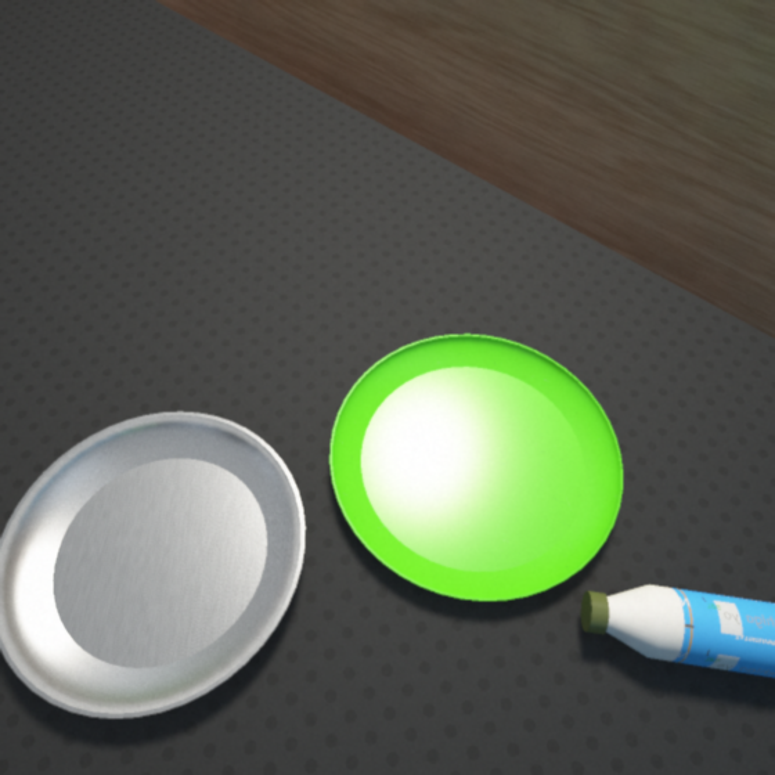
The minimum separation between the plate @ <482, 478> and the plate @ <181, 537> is 3 cm.
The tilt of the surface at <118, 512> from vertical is 90 degrees.
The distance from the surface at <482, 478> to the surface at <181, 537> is 27 cm.
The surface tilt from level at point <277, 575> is 26 degrees.
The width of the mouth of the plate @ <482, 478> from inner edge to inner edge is 26 cm.
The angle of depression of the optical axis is 58 degrees.
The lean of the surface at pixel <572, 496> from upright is 90 degrees.
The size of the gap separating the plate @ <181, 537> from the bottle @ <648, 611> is 23 cm.
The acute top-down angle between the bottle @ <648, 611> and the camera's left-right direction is 8 degrees.
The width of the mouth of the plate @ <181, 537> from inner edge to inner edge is 24 cm.
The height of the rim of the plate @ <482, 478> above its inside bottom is 2 cm.
